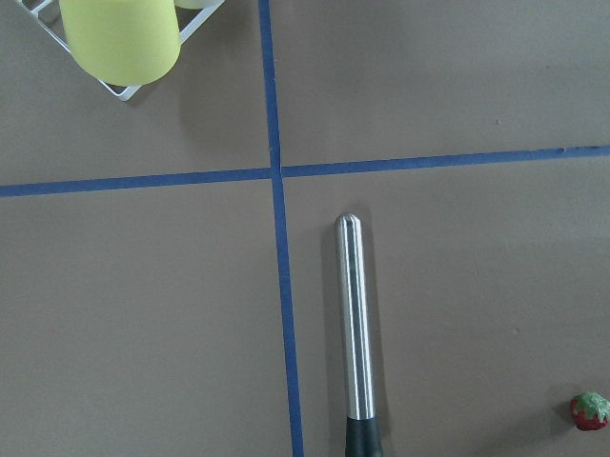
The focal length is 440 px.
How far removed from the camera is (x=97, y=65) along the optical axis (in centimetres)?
29.2

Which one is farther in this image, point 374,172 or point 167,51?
point 374,172

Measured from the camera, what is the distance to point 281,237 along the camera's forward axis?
15.41 inches

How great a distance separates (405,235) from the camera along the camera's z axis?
0.398 meters

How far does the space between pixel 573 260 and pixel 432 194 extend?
0.473 ft

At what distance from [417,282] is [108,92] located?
32.0cm

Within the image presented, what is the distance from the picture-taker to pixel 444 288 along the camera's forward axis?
15.67 inches

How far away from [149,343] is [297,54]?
0.286 m

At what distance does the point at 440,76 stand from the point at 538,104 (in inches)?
3.72

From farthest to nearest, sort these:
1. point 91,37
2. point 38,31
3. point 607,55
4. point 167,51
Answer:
point 607,55 → point 38,31 → point 167,51 → point 91,37

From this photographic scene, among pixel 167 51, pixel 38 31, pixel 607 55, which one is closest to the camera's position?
pixel 167 51

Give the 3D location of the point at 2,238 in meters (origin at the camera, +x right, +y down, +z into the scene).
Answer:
(-0.259, 0.006, 0.378)

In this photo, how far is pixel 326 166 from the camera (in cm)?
39.6

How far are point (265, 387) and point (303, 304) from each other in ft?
0.259

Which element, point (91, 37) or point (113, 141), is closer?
point (91, 37)

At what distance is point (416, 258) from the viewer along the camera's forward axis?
1.304 feet

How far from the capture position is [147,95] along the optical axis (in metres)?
0.389

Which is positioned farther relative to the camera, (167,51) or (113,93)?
(113,93)

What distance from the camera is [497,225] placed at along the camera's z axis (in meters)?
0.403

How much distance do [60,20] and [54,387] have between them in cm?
31.6

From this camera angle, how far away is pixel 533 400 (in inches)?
15.70

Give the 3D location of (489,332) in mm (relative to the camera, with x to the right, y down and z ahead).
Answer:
(165, 92, 399)

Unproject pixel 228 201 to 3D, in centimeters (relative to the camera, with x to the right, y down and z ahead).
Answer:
(-6.8, -2.6, 39.0)
